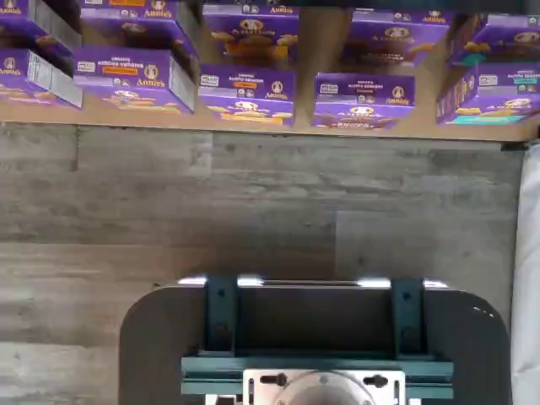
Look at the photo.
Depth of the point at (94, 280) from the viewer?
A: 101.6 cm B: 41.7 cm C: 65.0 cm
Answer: A
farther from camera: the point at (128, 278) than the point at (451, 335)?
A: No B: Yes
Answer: B
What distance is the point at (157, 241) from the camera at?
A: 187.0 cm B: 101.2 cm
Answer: B
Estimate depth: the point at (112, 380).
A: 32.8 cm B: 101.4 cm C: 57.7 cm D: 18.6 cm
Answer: B
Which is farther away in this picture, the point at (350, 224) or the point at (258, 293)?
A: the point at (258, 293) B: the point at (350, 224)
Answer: B
